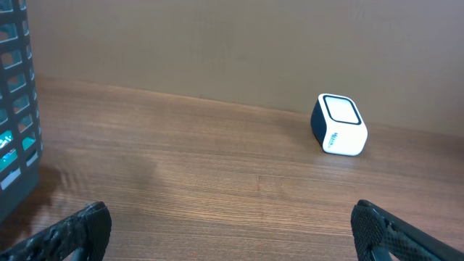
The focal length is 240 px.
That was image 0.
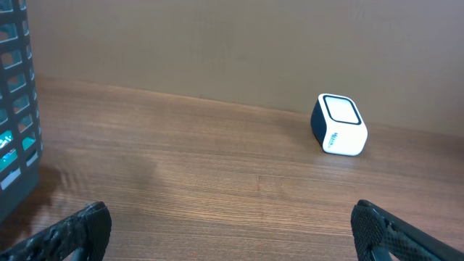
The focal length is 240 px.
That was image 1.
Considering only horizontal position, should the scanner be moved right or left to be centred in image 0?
Left.
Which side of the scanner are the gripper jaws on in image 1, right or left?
Left.
